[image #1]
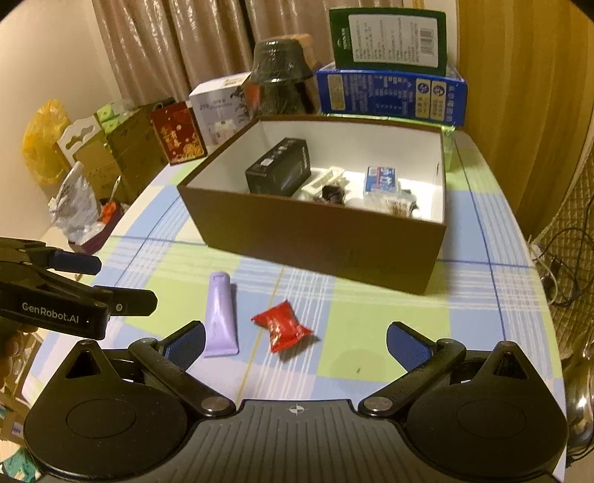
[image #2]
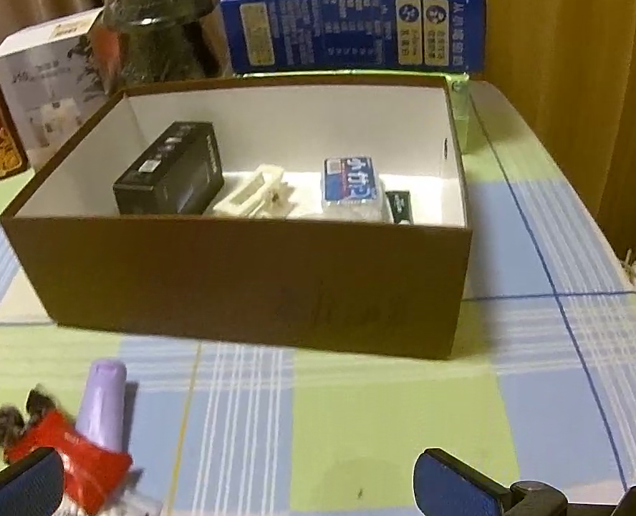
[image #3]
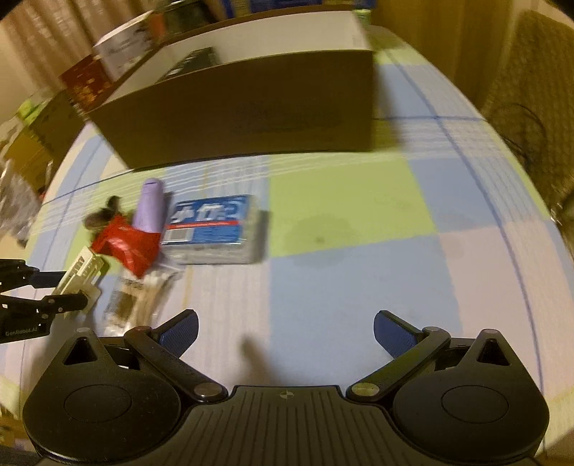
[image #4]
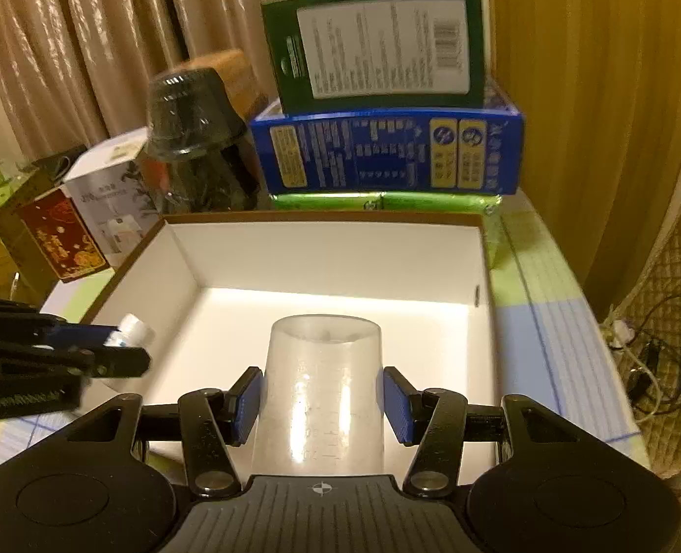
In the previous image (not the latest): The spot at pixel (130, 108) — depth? It's roughly 0.234 m from the lens.
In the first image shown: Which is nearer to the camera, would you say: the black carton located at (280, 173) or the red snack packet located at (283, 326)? Pretty sure it's the red snack packet.
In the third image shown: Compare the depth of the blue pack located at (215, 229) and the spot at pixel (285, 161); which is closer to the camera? The blue pack located at (215, 229) sits closer.
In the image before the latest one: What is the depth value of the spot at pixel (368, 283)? Around 0.200 m.
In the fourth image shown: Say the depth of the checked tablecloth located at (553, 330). The depth is 0.342 m.
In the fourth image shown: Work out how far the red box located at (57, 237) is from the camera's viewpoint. 0.440 m from the camera.
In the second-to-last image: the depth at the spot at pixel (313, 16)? Around 0.304 m.
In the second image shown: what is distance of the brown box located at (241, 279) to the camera 0.357 m from the camera.
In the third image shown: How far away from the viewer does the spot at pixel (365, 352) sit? 0.175 m.
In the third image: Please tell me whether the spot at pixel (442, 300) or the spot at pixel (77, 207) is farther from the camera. the spot at pixel (77, 207)
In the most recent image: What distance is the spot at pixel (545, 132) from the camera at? 0.521 m.
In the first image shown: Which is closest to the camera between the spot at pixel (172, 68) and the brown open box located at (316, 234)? That would be the brown open box located at (316, 234).
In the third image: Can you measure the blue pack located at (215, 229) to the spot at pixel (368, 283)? I get 0.129 m.
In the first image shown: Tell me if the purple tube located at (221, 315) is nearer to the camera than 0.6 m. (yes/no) yes
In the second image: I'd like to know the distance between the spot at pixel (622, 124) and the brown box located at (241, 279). Just about 0.810 m.
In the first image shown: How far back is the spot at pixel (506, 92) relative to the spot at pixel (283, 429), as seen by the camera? 0.418 m.
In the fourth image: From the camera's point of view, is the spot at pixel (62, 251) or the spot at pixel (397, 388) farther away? The spot at pixel (62, 251).
